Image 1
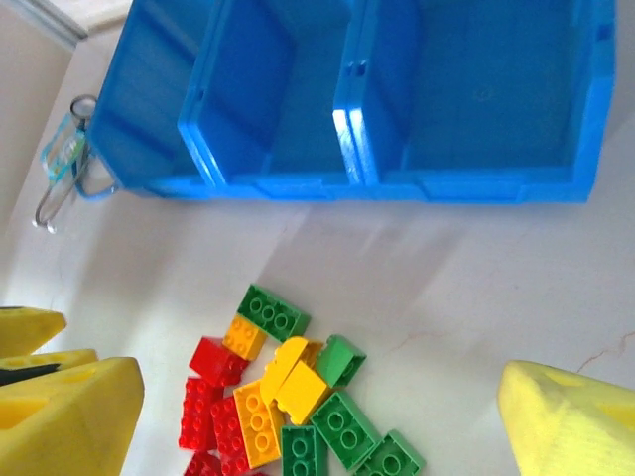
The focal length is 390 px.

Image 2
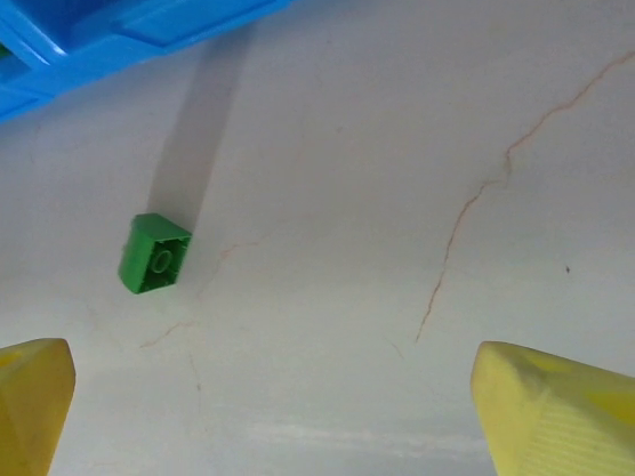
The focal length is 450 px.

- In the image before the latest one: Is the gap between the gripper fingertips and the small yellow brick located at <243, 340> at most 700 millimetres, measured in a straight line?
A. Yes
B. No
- A
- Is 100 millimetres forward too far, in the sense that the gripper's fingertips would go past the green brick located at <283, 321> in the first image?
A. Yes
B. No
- B
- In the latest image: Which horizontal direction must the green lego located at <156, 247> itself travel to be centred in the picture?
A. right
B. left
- A
